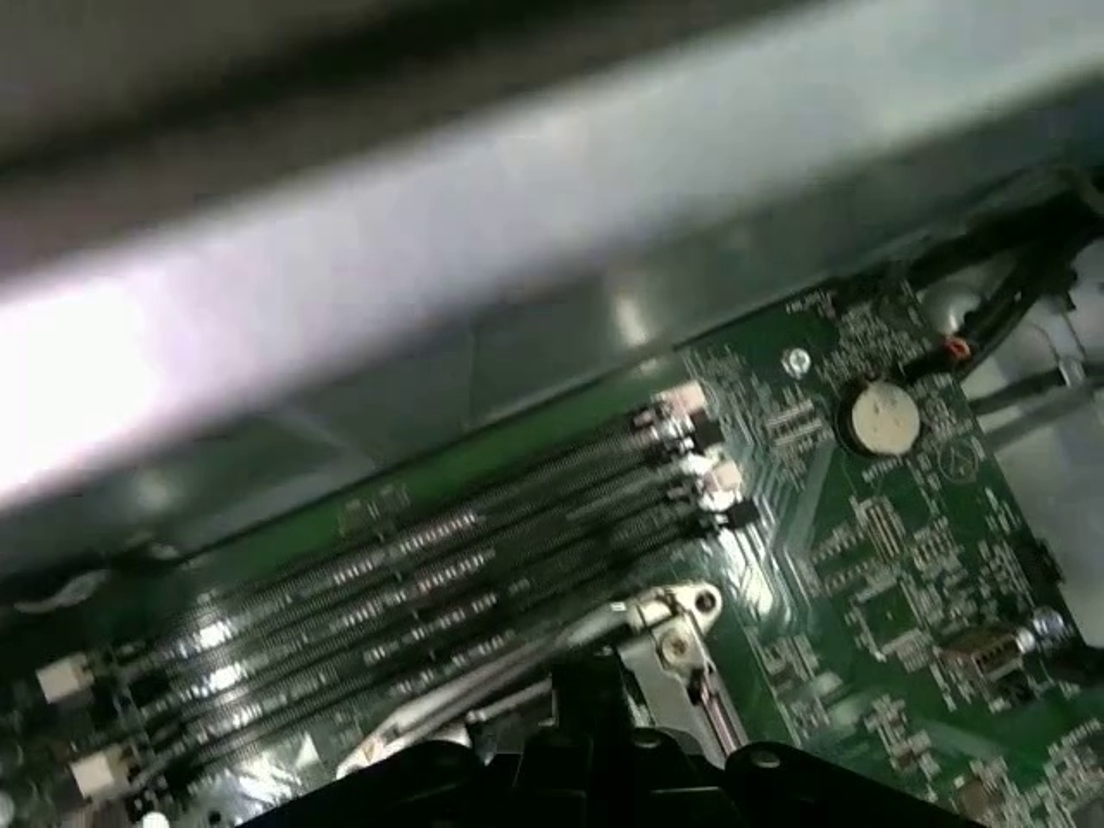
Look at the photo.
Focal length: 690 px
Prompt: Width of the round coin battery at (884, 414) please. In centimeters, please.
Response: My estimate is 2.2 cm.

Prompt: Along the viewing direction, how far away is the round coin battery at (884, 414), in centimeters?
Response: It's roughly 18.4 cm from the lens.

